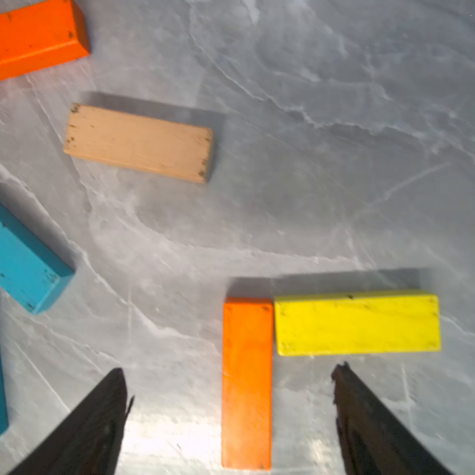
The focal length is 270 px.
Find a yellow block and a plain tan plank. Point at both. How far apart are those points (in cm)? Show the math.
Yellow block: at (381, 321), depth ≈ 15.3 cm
Plain tan plank: at (116, 138), depth ≈ 16.8 cm
Offset across the image ≈ 18.5 cm
Depth offset = 16.8 − 15.3 = 1.5 cm
Total distance = √(offset across the image² + depth offset²) = √(18.5² + 1.5²) = 18.6 cm
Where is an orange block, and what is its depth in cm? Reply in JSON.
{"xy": [35, 37], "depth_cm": 17.2}
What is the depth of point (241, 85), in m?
0.177
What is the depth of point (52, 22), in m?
0.171
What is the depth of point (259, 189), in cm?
17.5
